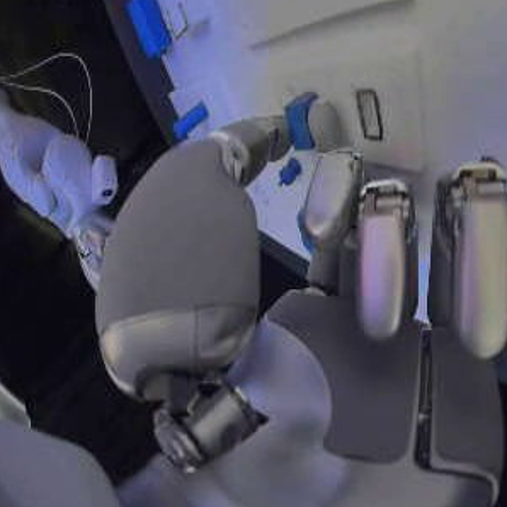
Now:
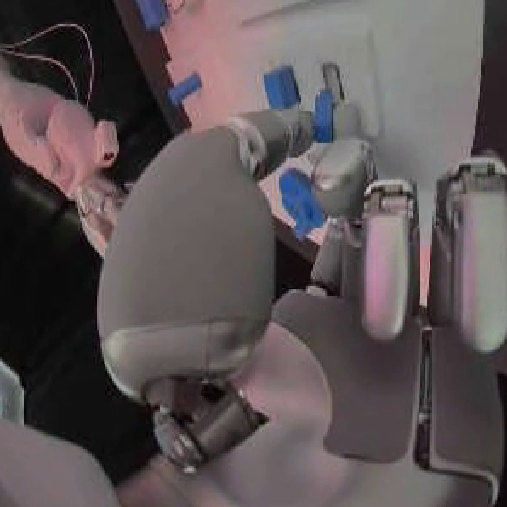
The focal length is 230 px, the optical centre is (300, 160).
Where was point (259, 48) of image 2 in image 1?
[275, 74]
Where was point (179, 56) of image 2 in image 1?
[183, 86]
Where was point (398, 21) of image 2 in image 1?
[451, 37]
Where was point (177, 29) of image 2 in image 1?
[180, 56]
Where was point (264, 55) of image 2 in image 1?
[282, 82]
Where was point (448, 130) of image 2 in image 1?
[502, 160]
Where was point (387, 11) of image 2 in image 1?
[437, 25]
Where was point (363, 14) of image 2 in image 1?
[407, 30]
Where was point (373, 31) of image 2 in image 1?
[419, 50]
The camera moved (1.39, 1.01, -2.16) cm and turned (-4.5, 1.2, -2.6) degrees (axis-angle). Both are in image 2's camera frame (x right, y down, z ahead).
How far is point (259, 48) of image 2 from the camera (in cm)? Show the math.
In image 1: (275, 74)
Lens distortion: too large to triangulate
Estimated depth ≈ 16.5 cm
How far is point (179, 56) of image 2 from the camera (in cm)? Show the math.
In image 1: (183, 86)
Lens distortion: too large to triangulate
Estimated depth ≈ 28.0 cm
